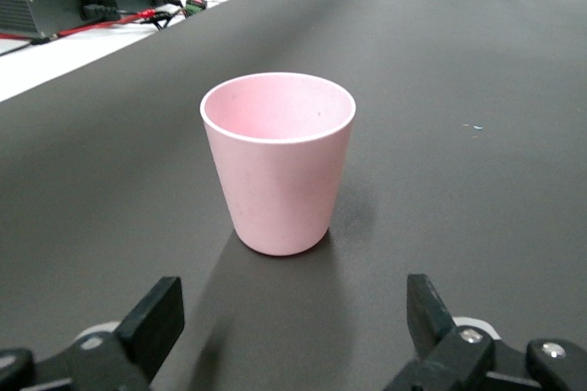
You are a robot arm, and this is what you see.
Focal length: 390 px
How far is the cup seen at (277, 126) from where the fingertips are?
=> 10.5cm, roughly.
